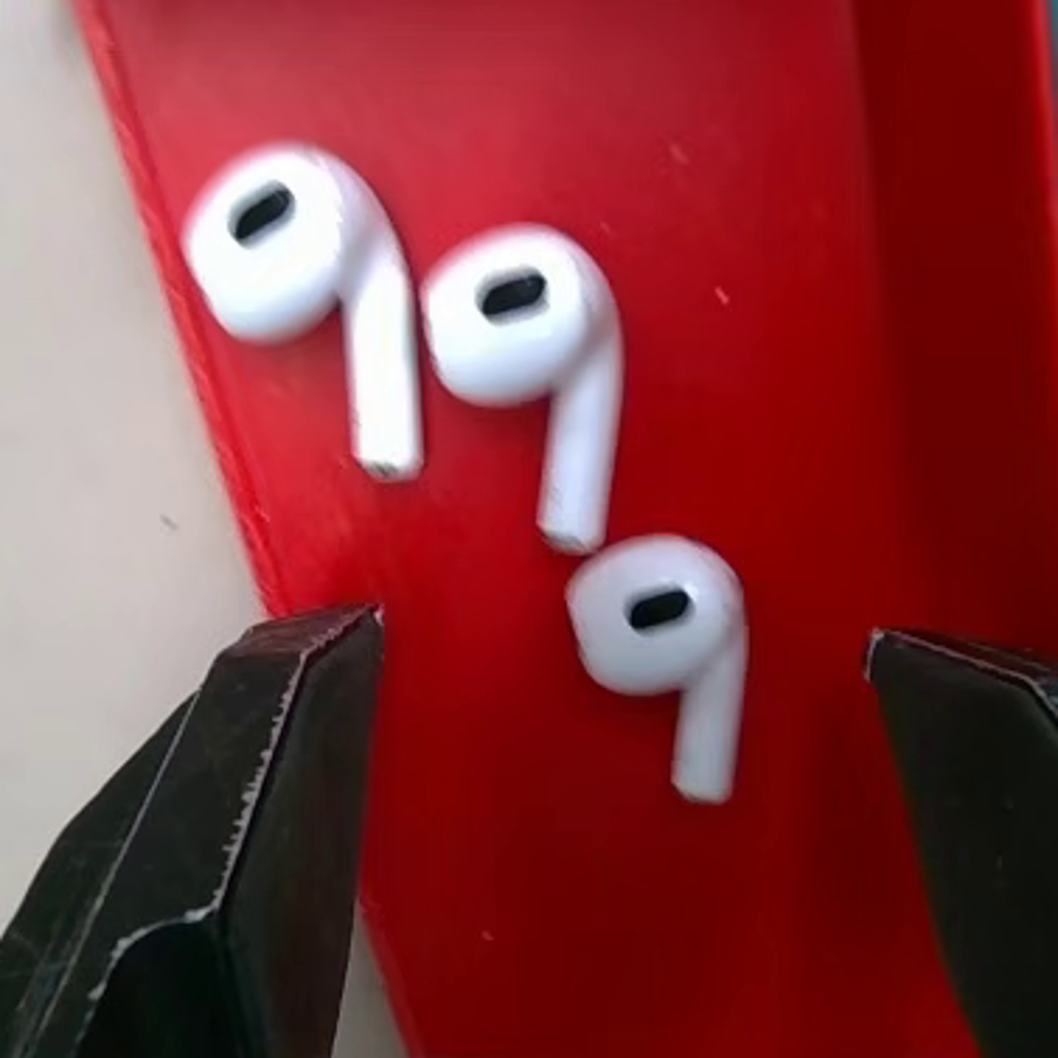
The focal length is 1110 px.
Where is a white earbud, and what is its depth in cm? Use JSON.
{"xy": [655, 607], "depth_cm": 10.9}
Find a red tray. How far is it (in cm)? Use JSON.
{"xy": [778, 110], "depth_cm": 10.6}
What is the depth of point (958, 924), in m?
0.09
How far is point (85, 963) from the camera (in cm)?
5.7
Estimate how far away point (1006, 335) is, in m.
0.10
